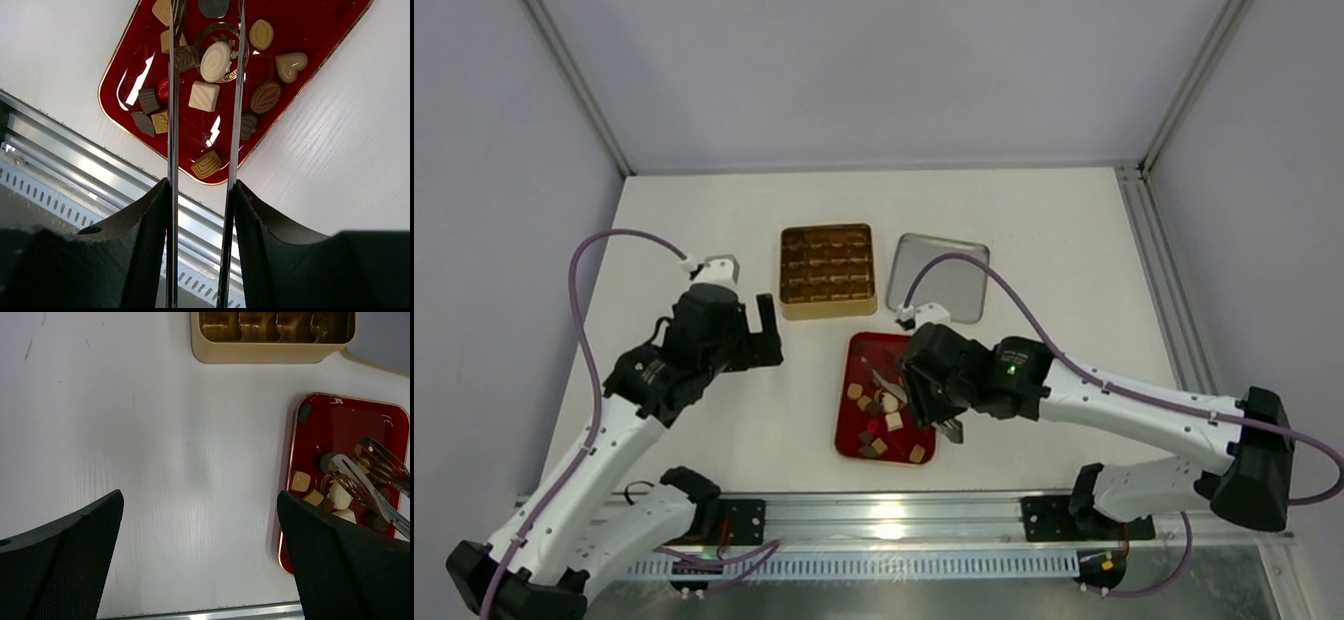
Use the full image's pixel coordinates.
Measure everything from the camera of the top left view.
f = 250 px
- Depth to the red tray at <314, 32>, please.
- Around 22.2 cm
- Farther one, the spot at pixel <397, 108> or the spot at pixel <322, 181>?
- The spot at pixel <322, 181>
- Which one's nearer, the spot at pixel <230, 106> or the spot at pixel <104, 199>?
- The spot at pixel <230, 106>
- Does the spot at pixel <242, 185> or the spot at pixel <84, 270> sit farther from the camera?
- The spot at pixel <242, 185>
- How much is the distance from the spot at pixel <104, 199> to the red tray at <314, 32>?
- Around 30.3 cm
- Estimate the distance that separates the spot at pixel <397, 108> and the spot at pixel <322, 181>.
- Around 9.6 cm
